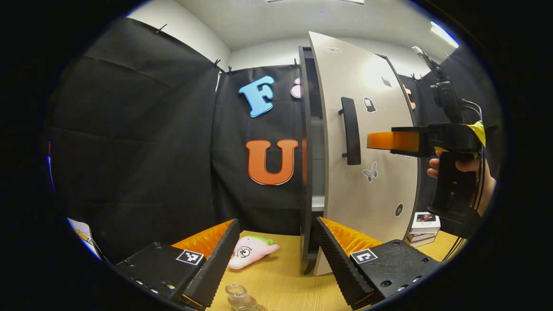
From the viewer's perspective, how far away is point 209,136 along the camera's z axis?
881 millimetres

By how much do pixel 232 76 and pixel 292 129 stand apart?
2.229ft

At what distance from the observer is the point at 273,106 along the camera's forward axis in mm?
919

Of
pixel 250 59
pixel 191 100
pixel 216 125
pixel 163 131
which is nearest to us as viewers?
pixel 163 131

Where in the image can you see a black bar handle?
(350,131)

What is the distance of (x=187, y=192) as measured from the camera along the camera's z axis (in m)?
0.710

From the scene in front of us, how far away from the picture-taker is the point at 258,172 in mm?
845

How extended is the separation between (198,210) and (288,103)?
0.923 m

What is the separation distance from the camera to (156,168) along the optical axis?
56.2 cm

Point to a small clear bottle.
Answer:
[241, 300]

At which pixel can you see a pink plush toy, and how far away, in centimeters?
(250, 257), 43.9 centimeters

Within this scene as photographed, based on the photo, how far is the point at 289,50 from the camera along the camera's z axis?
1.367 meters

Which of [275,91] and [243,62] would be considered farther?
[243,62]

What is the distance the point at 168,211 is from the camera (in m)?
0.590

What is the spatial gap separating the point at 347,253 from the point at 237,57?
2.133 meters

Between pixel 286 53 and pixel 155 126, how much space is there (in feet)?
5.207

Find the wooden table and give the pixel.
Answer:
(281, 285)

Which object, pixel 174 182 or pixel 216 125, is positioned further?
pixel 216 125

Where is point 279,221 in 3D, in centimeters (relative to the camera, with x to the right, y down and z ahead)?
(1.7, 42.4, 78.3)

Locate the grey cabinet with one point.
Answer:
[305,171]

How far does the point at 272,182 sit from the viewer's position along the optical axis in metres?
0.821

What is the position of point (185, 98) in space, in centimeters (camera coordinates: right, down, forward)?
(-52.0, -36.5, 69.2)
